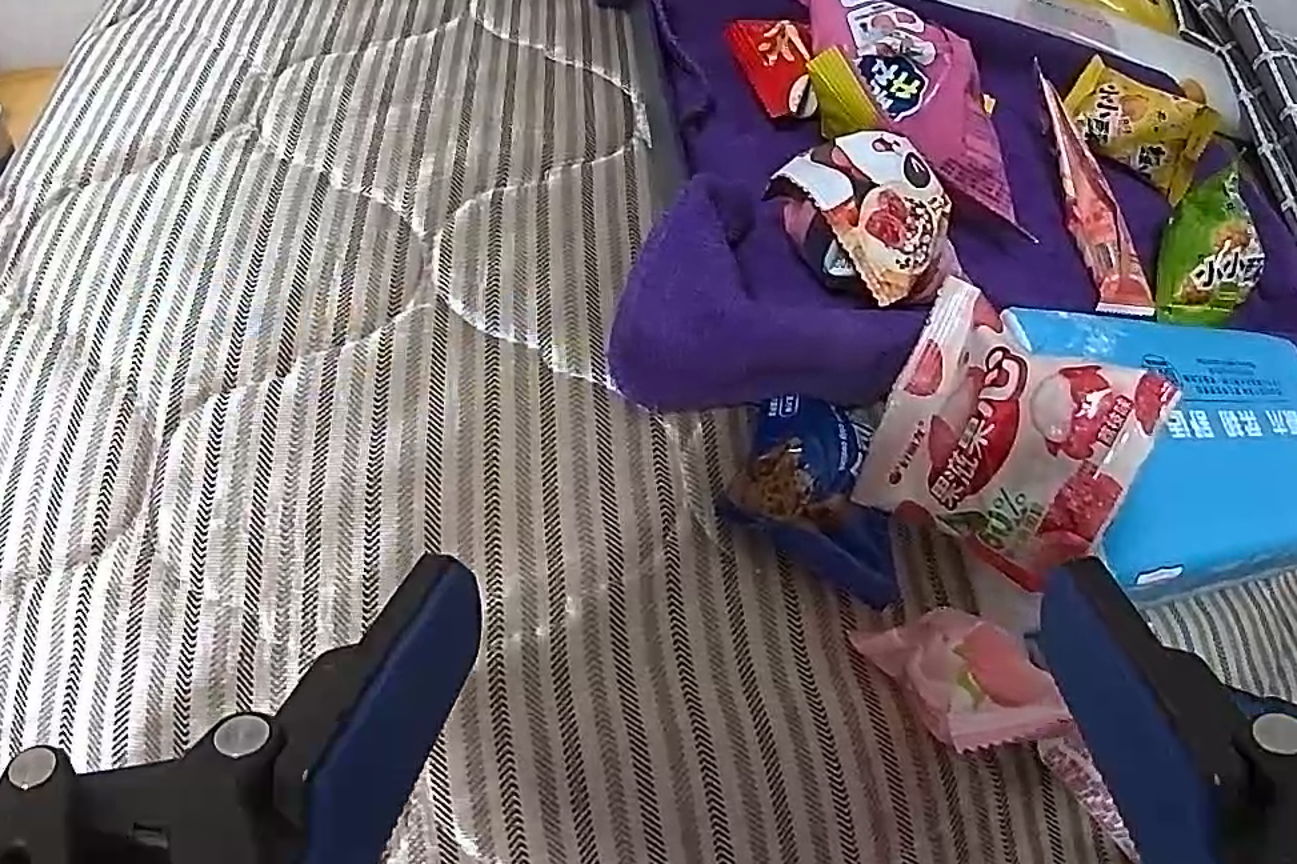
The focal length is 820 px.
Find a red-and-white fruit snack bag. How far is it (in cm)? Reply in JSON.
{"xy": [1017, 452], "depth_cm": 19.2}
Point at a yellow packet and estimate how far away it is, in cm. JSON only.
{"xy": [1128, 120], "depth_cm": 38.0}
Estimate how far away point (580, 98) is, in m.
0.308
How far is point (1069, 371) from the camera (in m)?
0.192
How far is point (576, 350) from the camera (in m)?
0.240
